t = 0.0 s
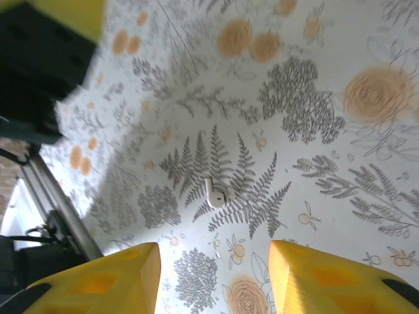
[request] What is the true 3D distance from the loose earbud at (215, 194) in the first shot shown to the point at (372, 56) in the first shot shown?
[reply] 170 mm.
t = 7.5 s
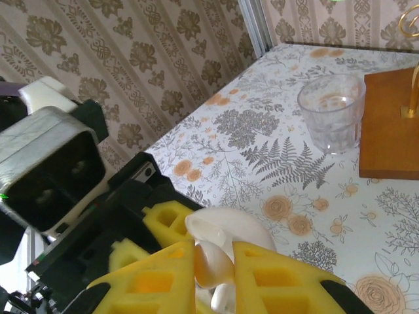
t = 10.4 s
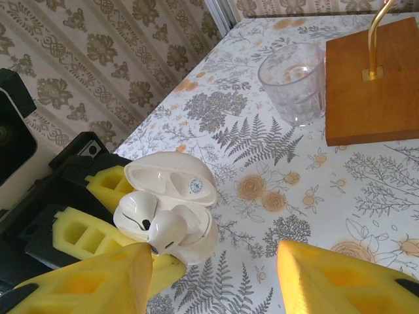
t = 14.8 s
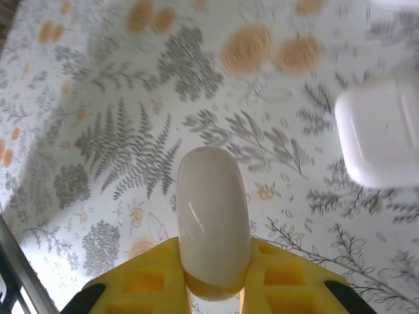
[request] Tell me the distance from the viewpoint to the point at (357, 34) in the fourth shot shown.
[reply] 159 mm.
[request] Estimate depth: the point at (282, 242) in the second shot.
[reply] 322 mm.
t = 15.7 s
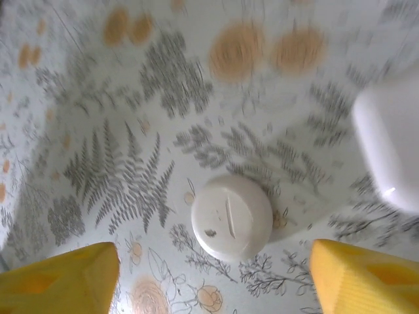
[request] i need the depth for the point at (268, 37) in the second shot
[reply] 735 mm.
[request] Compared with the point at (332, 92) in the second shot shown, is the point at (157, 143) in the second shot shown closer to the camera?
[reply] No.
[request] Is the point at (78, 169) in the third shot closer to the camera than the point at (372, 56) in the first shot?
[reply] Yes.
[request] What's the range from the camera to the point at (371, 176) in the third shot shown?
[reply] 288 mm.
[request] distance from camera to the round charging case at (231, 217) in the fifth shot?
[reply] 139 mm.
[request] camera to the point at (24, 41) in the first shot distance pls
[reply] 116 mm.
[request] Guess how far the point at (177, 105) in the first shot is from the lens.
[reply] 300 mm.
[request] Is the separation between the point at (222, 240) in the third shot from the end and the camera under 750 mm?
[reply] Yes.
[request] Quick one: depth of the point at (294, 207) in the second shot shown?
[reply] 348 mm.
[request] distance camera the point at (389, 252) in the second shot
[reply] 265 mm.
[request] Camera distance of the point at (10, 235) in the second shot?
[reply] 206 mm.
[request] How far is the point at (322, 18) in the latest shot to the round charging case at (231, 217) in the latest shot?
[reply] 121 mm.
